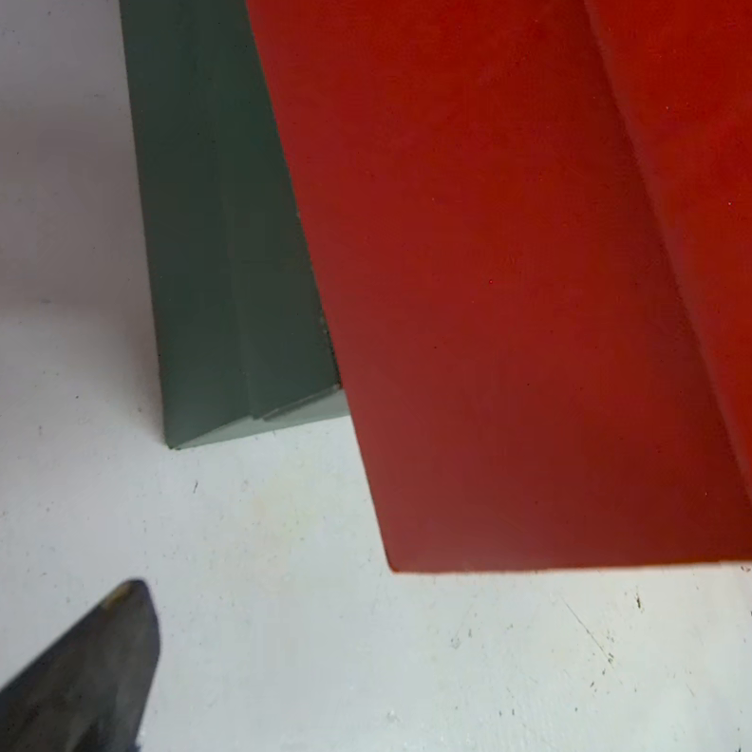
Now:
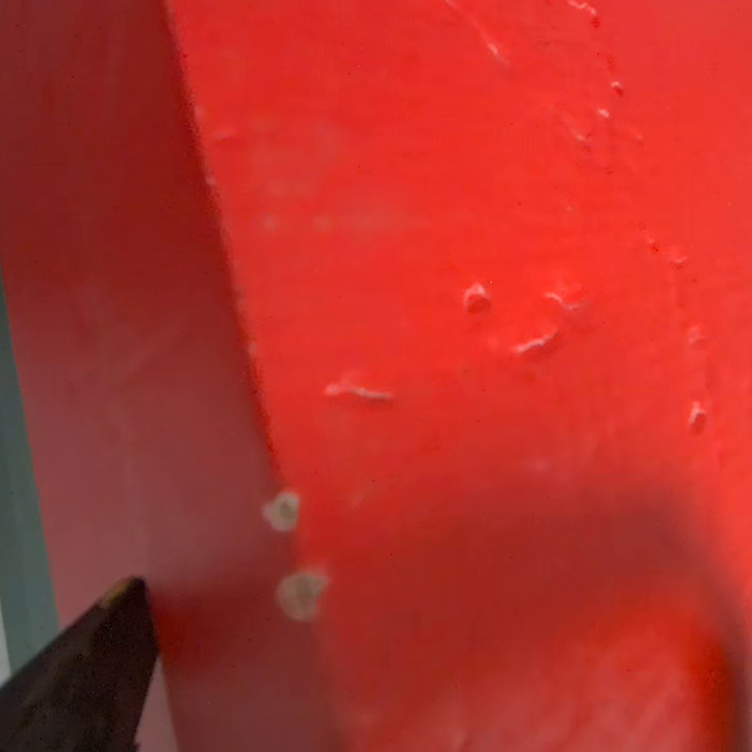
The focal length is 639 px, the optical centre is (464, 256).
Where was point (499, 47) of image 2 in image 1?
out of view
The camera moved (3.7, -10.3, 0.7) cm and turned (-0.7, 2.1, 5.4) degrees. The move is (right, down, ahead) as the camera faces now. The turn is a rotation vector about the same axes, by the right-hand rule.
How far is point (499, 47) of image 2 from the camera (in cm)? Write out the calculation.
Match in image 1: out of view, so can't triangulate
Depth by eye: about 11.5 cm
